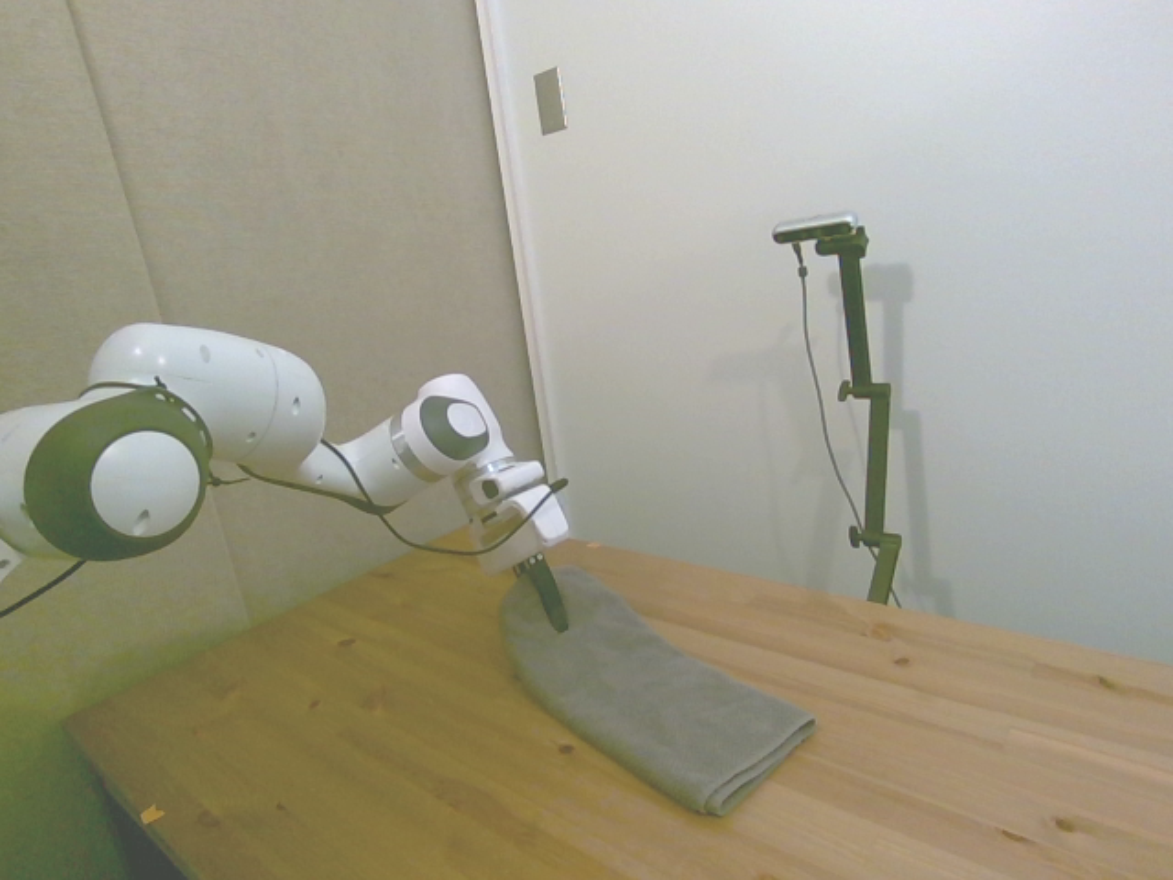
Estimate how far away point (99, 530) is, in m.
0.443
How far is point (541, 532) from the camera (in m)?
0.831
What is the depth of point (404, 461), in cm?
81.8
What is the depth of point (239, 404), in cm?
58.1
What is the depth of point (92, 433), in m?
0.443
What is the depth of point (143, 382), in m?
0.527
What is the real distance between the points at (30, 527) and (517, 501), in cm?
47.4
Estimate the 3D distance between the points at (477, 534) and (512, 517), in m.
0.107
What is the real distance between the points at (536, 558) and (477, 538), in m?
0.117
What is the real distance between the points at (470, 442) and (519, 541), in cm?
14.2
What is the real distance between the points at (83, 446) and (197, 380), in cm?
12.5
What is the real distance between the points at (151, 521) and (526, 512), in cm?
42.8
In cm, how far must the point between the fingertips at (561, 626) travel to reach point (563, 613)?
1.8
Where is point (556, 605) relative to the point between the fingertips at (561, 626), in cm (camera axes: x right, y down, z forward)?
-0.7, -2.7, -0.8
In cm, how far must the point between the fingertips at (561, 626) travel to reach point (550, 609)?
3.0
